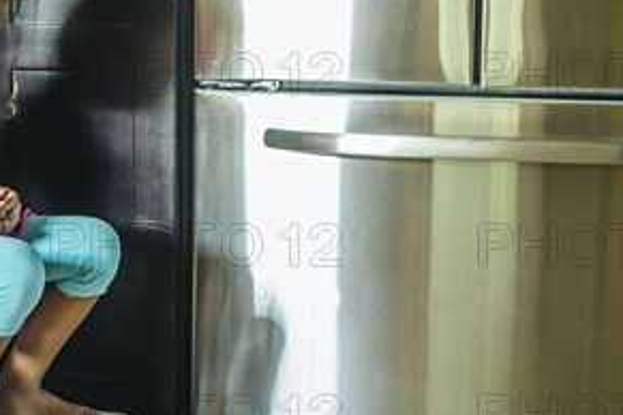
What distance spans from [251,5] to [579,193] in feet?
1.84

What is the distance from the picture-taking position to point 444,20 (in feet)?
5.70

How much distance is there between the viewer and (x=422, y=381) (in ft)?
5.94

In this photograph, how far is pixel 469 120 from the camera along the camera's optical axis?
173 centimetres

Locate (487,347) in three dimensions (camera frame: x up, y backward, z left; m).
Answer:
(-0.21, -1.78, -0.26)

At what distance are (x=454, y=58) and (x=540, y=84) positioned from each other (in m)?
0.13

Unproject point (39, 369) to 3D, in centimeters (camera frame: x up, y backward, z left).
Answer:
(-24, -176, 40)

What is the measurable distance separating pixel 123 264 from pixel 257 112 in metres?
0.40

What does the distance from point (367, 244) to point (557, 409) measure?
365 millimetres

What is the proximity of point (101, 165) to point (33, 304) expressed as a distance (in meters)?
0.46

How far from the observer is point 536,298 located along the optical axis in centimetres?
176

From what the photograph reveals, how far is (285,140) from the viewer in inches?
70.6

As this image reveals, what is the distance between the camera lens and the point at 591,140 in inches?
67.0

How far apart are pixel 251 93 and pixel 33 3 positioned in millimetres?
445

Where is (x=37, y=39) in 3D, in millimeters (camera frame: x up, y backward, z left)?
(285, -1989, 465)

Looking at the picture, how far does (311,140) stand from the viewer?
1.78 meters

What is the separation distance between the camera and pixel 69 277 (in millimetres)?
1712

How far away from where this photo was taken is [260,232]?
1840 millimetres
